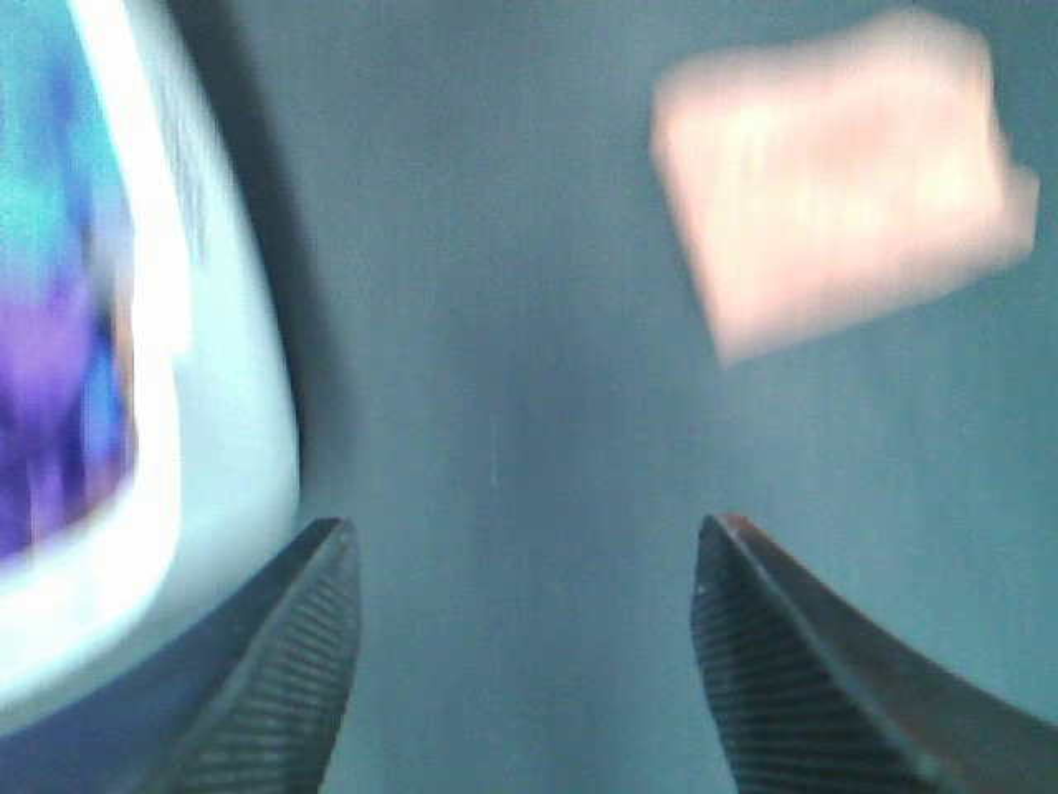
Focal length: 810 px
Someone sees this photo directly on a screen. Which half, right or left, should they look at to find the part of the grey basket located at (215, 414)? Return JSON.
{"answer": "left"}

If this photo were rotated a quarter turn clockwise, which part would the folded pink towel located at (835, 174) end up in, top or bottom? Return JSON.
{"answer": "bottom"}

